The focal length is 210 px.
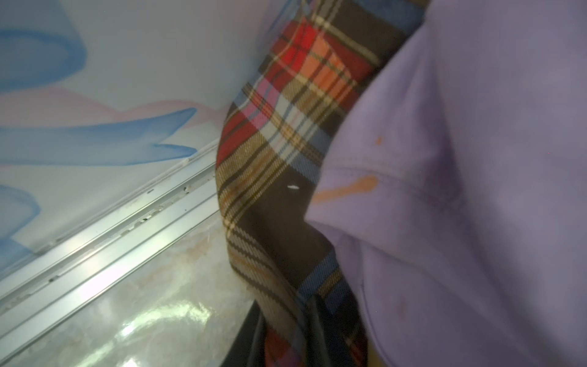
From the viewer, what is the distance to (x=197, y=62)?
9.8 cm

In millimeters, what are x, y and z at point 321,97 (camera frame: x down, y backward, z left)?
(-35, -83, -13)

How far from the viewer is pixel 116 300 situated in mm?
93

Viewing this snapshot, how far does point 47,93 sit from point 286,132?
0.278ft

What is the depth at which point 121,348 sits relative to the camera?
0.293 feet

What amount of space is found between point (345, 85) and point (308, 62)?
19 mm

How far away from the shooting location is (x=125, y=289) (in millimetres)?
94

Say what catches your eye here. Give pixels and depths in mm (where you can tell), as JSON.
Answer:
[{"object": "aluminium rail", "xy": [95, 248], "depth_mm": 137}, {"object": "lilac garment", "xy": [460, 190]}, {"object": "plaid cloth", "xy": [279, 152], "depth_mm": 93}]

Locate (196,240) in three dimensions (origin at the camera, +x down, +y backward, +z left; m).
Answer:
(0.024, -0.102, 0.046)

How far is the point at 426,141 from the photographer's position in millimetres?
58

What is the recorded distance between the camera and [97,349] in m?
0.09

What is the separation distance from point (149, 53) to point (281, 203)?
0.08 metres

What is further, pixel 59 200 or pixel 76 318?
pixel 59 200

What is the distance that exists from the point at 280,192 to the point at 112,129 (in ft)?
0.28

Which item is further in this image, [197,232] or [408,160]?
[197,232]

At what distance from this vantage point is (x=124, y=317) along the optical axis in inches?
3.61

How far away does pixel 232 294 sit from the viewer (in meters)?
0.10
